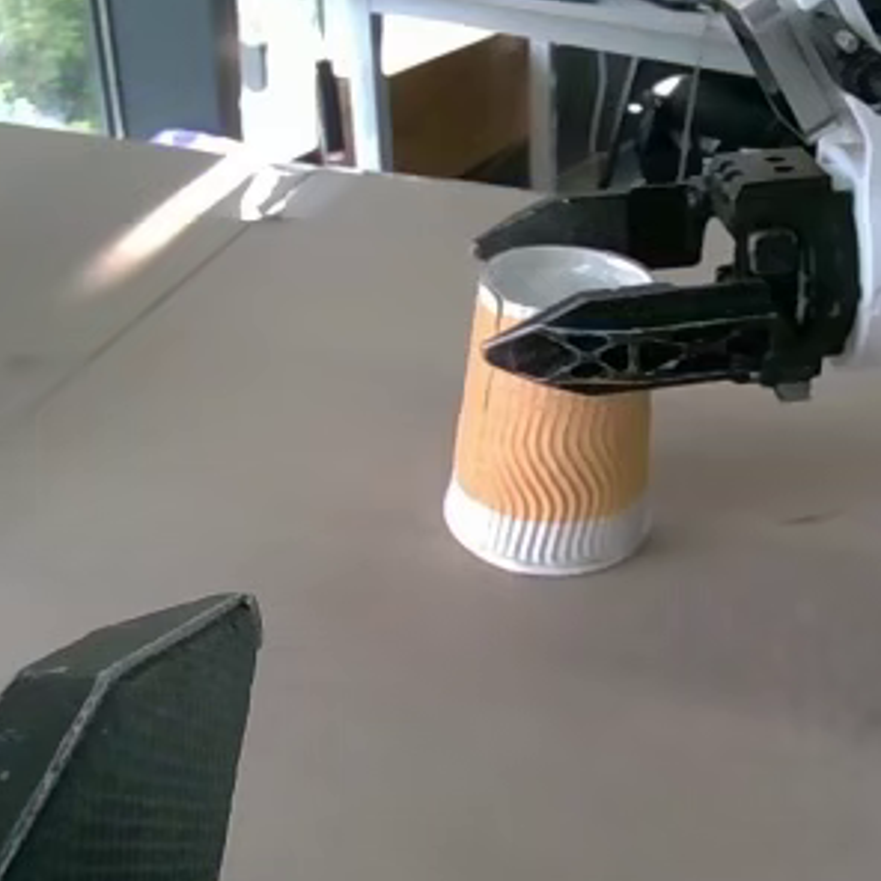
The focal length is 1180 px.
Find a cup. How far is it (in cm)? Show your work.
Pixel: (549, 498)
Opposite edges: (462, 412), (650, 412)
Span in pixels = 650 - 462 = 188 px
Real span: about 5.6 cm
Depth = focal length * real span / span in pixels = 1180 * 5.6 / 188 = 35.1 cm
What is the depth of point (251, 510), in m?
0.381
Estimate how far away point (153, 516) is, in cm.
37.4
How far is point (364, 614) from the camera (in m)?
0.340
